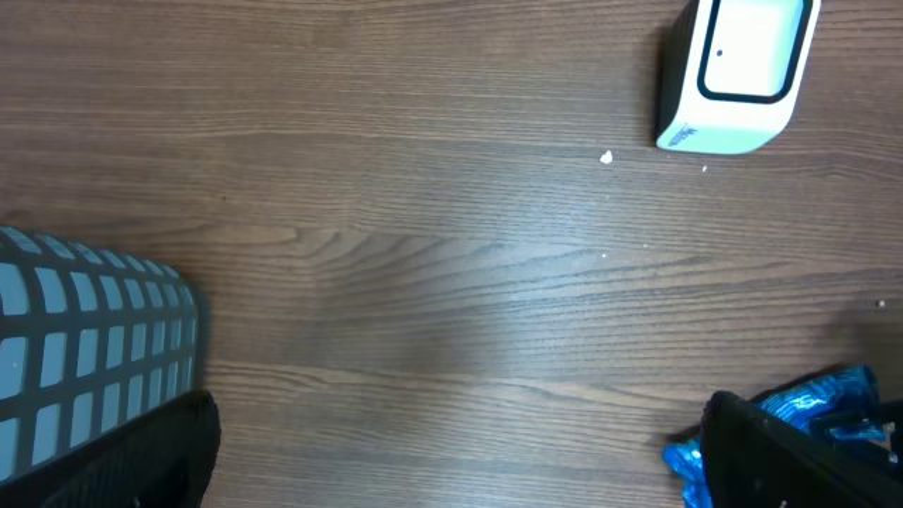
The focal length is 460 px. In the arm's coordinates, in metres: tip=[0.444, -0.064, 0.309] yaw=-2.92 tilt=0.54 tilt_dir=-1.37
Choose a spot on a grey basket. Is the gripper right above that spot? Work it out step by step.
Grey basket: pixel (102, 323)
Going straight down, the gripper lands at: (447, 324)
Offset right in the image: about -0.195 m
Offset up in the image: about 0.007 m
Image right, in the arm's axes = (cos(yaw), sin(yaw)) = (cos(-2.92), sin(-2.92)) = (-0.976, -0.220)
Image up, in the arm's axes = (-sin(yaw), cos(yaw)) = (0.220, -0.976)
Move = offset right * image right + offset up * image up = -0.195 * (-0.976, -0.220) + 0.007 * (0.220, -0.976) = (0.192, 0.036) m
New position = tip + move = (0.444, -0.064) + (0.192, 0.036) = (0.636, -0.028) m
Distance to move = sqrt(0.192^2 + 0.036^2) = 0.195 m
Lined up (within 0.02 m)? 0.195 >= 0.02, so no
